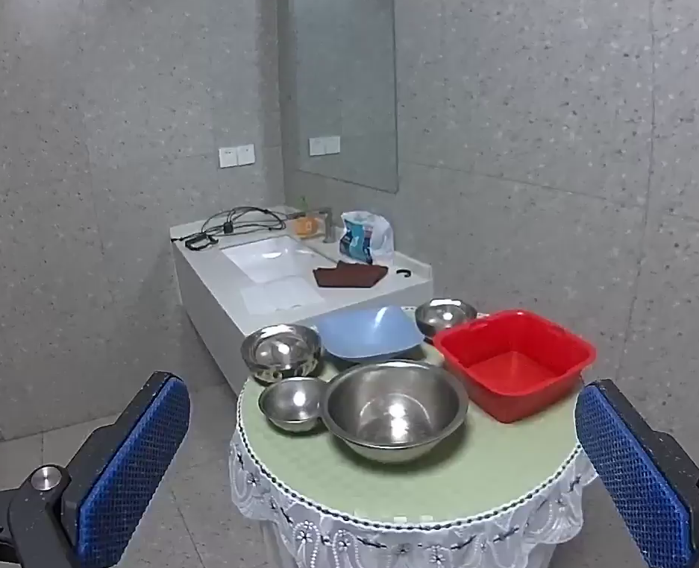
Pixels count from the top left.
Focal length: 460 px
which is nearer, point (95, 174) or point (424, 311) point (424, 311)
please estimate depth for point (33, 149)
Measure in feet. 5.1
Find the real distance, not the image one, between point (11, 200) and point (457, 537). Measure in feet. 6.6
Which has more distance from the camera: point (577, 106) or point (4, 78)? point (4, 78)
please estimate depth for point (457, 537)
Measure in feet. 1.7
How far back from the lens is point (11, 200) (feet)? 5.2
